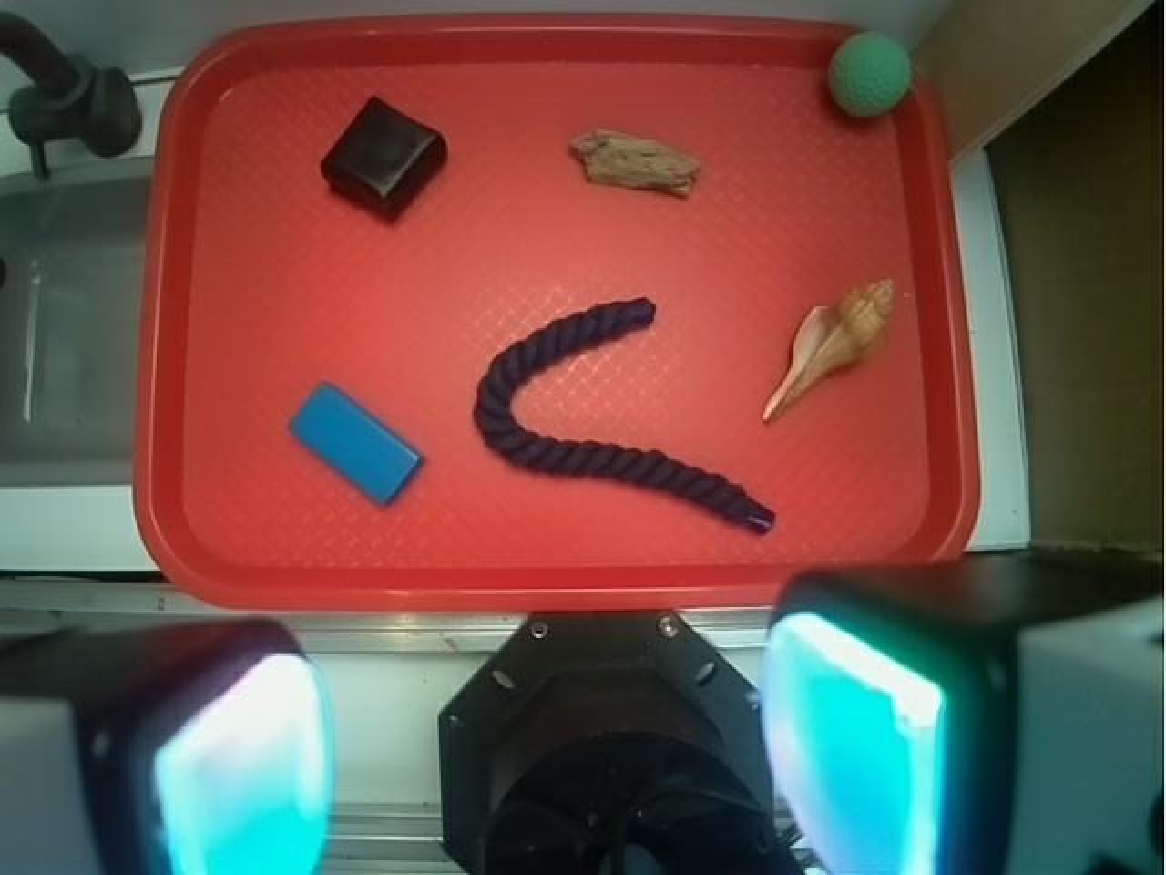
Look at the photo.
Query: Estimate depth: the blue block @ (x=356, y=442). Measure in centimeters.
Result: 28 cm
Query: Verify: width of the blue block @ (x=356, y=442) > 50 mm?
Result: no
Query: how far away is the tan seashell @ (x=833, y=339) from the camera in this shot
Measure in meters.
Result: 0.28 m
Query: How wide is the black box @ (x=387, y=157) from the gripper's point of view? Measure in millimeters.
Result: 44 mm
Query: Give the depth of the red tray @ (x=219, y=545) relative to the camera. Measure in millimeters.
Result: 285 mm
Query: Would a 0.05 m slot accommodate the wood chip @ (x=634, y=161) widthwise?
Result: yes
